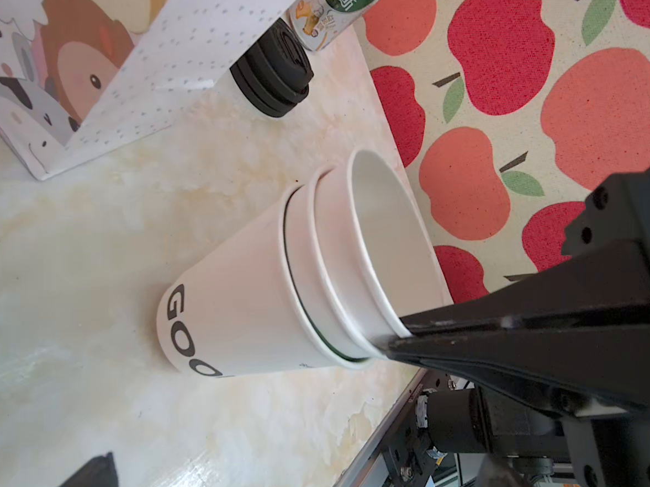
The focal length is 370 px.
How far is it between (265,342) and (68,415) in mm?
111

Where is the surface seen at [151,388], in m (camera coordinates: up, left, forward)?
(-0.081, 0.104, 0.209)

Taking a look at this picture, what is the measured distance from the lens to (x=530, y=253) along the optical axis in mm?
649

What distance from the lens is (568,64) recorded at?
58.6 centimetres

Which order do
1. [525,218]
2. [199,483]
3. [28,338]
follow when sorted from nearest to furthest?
1. [28,338]
2. [199,483]
3. [525,218]

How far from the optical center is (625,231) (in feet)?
0.42

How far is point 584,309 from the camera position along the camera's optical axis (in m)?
0.12

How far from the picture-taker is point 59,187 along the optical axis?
20.3cm

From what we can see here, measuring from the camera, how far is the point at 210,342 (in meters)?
0.18

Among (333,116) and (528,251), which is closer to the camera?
(333,116)

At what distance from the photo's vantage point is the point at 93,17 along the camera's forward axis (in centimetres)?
13.3

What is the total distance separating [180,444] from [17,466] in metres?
0.08

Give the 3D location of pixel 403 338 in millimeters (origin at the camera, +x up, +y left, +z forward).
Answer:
(-33, -28, 137)

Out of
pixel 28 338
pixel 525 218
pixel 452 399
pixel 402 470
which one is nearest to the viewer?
pixel 28 338

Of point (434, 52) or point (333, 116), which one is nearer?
point (333, 116)

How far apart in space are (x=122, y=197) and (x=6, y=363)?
10.9 centimetres

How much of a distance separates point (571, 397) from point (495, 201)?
572 millimetres

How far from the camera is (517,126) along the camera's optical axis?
630 mm

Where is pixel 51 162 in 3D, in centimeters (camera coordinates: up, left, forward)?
(3.9, 14.3, 18.4)

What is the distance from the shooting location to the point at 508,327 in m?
0.13

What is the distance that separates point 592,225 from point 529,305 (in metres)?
0.05

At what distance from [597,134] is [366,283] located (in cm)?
61.1
